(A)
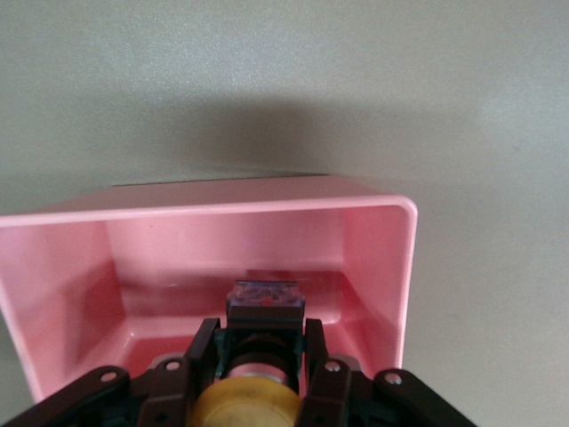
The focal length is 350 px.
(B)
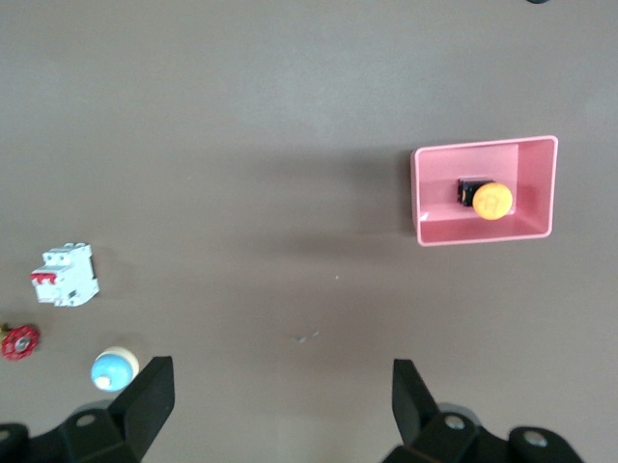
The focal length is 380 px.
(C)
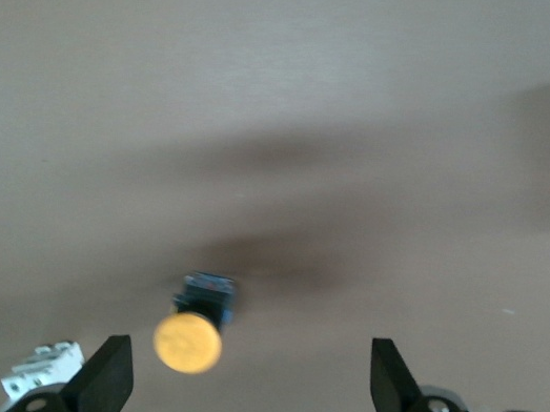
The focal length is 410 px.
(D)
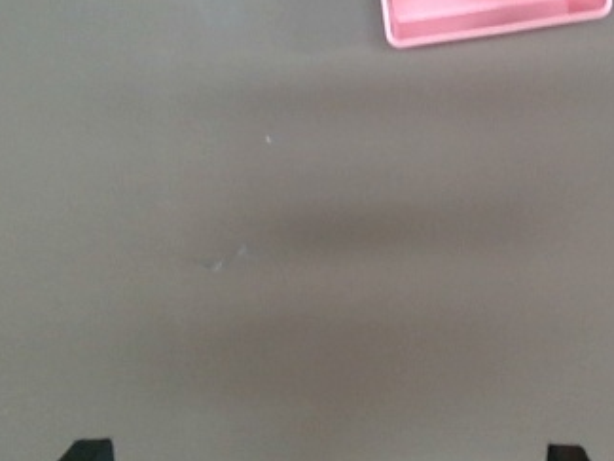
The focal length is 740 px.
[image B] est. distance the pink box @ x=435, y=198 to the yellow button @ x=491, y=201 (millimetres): 90
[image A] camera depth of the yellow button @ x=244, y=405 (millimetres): 103
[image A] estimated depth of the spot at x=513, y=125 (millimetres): 186
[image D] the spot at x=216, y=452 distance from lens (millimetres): 651
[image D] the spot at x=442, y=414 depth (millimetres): 626
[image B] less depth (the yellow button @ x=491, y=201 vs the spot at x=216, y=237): yellow button @ x=491, y=201
